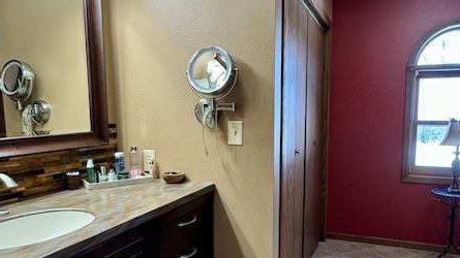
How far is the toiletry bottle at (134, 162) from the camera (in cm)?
199.6
